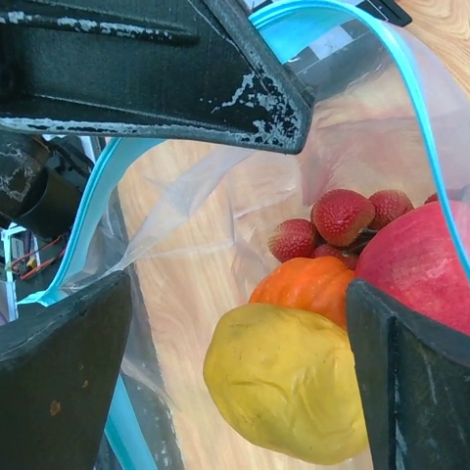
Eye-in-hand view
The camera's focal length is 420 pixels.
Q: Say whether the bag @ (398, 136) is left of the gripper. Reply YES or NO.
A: NO
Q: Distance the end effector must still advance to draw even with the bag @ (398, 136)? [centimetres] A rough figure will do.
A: 22 centimetres from the fingertips.
